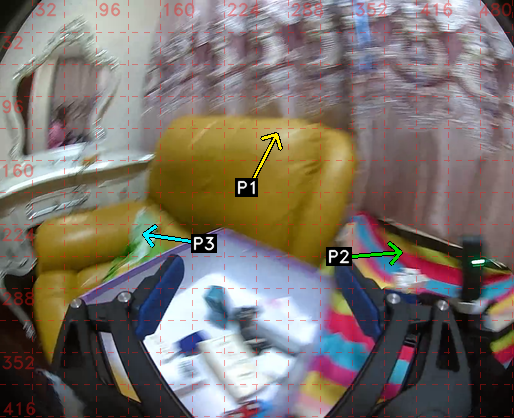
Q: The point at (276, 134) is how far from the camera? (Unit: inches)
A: Approximately 17.0 inches.
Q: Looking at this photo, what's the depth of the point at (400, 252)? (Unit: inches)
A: Approximately 20.7 inches.
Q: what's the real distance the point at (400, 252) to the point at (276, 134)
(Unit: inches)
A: Approximately 21.4 inches.
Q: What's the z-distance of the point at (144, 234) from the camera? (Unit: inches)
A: Approximately 22.8 inches.
